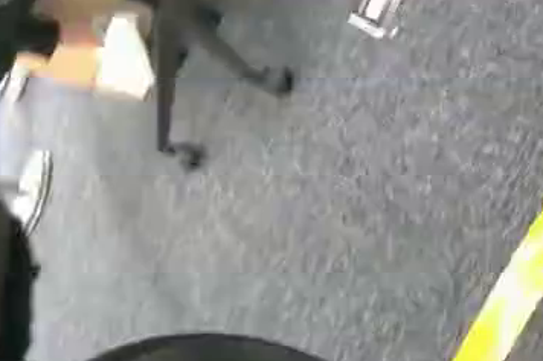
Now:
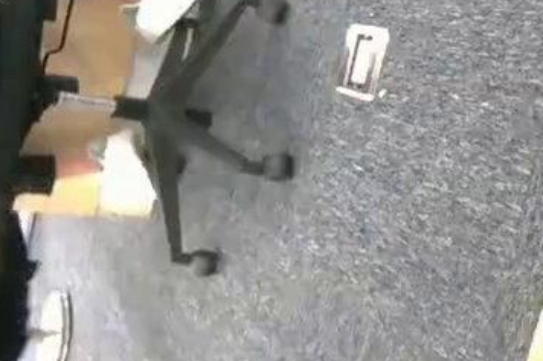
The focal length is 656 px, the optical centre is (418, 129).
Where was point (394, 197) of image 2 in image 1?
[384, 135]
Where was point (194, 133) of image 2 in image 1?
[201, 29]
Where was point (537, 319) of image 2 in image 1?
[495, 280]
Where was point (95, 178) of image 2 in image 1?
[96, 52]
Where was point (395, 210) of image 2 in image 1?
[382, 148]
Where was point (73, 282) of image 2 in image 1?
[57, 148]
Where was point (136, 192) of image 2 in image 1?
[134, 75]
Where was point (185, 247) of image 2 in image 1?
[172, 138]
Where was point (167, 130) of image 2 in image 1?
[174, 21]
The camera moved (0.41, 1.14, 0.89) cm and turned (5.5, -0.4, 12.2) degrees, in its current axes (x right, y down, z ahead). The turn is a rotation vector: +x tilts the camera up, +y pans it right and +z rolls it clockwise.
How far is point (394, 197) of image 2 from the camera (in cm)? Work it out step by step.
Same point in image 1: (384, 135)
Lens distortion: small
Corrected for the turn = (384, 135) rotated by (-5.5, 0.4, -12.2) degrees = (397, 204)
Shift in y = 204 - 197 = 7 px, too small to triangulate
Depth ≈ 97.0 cm
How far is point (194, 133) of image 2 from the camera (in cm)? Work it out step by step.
Same point in image 1: (201, 29)
Lens distortion: small
Corrected for the turn = (201, 29) rotated by (-5.5, 0.4, -12.2) degrees = (198, 139)
Shift in y = 139 - 133 = 6 px, too small to triangulate
Depth ≈ 140.5 cm
